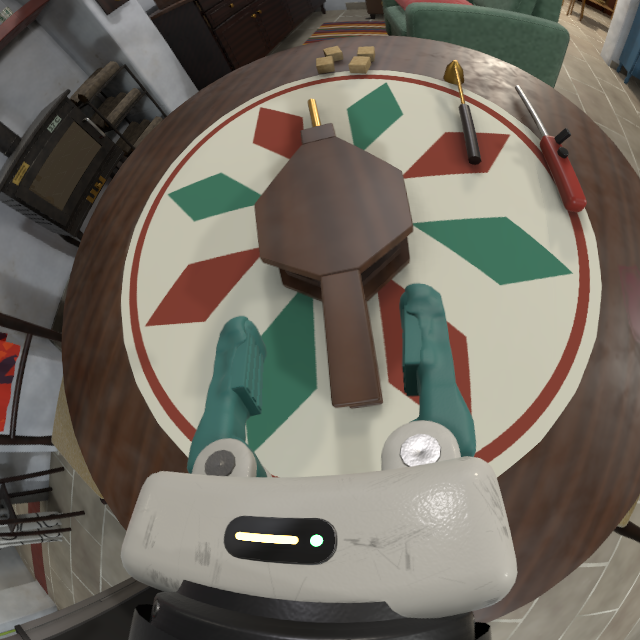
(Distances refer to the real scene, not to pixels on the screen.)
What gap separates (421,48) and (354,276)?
51.0 cm

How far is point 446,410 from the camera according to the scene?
6.8cm

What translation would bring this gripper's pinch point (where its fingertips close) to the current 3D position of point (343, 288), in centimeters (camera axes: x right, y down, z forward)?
(1.2, -2.2, 7.2)

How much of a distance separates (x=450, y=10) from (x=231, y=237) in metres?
1.401

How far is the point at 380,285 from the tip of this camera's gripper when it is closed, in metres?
0.144

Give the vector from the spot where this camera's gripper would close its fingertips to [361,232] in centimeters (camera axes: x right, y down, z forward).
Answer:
(2.7, -6.6, 9.0)

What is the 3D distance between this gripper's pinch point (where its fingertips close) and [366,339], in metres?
0.059

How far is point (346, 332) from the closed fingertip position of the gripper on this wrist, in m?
0.059

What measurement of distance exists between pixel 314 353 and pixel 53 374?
5.387 feet

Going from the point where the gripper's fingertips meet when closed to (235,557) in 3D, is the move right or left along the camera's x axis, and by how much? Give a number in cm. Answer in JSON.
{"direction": "left", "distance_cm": 1.7}

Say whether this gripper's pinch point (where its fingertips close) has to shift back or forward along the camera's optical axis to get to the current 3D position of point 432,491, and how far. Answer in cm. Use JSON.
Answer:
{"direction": "back", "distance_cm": 8.4}

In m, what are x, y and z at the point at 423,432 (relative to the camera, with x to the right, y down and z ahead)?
(0.024, 0.026, 0.063)

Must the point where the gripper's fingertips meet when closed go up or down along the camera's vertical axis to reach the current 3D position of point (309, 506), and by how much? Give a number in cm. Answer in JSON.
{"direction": "down", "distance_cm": 2.9}

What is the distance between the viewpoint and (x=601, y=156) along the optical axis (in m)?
0.238

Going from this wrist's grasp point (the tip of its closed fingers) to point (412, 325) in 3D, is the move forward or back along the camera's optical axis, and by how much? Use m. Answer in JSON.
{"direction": "back", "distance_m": 0.027}

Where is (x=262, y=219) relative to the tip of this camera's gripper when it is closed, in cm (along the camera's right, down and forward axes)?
(-5.4, -8.9, 12.5)

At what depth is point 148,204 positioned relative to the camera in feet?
1.228

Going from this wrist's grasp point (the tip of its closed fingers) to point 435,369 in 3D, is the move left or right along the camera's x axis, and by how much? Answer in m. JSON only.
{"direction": "right", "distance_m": 0.029}

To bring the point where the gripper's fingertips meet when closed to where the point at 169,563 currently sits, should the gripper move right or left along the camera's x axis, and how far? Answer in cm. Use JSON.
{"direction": "left", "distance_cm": 3.0}

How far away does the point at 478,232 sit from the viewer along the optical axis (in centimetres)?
25.6
